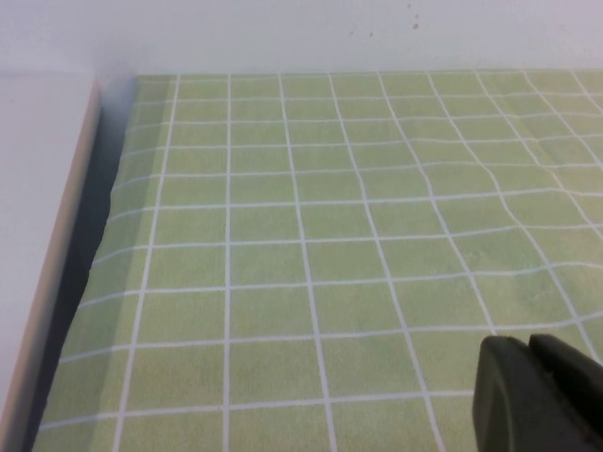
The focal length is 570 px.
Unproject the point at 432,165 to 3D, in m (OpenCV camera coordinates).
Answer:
(0.105, -0.048, 0.462)

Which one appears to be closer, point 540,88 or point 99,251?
point 99,251

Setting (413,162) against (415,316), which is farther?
(413,162)

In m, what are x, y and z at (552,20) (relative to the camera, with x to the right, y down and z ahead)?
(0.250, -0.206, 0.580)

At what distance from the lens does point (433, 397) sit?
291 millimetres

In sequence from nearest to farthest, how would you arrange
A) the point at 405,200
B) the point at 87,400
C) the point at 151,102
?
the point at 87,400
the point at 405,200
the point at 151,102

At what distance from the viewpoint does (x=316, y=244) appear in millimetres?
382

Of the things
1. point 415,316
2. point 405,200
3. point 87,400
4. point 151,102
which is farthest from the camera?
point 151,102

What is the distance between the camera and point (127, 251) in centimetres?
37.2

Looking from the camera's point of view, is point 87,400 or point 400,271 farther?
point 400,271

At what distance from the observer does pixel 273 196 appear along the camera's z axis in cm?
42.5

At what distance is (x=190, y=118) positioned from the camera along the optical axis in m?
0.52

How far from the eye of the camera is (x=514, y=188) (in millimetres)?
439

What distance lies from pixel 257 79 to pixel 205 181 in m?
0.18

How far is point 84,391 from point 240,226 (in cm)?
15.2

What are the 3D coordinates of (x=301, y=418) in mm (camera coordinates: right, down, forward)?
(0, 95, 280)

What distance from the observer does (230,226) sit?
39.5 cm

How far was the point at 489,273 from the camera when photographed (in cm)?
36.4

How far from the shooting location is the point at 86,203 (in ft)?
1.79

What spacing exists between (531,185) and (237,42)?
30.9 centimetres

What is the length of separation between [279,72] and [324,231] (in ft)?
0.85

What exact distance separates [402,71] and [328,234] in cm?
28.2

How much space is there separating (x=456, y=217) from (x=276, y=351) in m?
0.17
